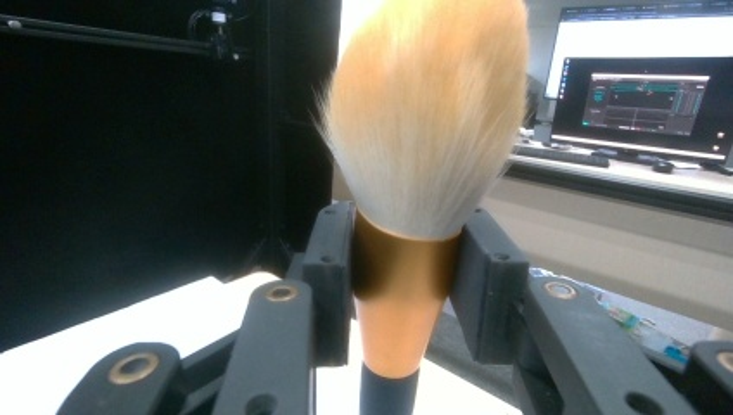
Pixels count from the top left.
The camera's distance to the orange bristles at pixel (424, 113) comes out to 66 mm.
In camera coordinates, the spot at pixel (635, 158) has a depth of 1477 mm.
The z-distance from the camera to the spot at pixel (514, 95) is 69 mm.
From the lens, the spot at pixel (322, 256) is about 78 mm away.
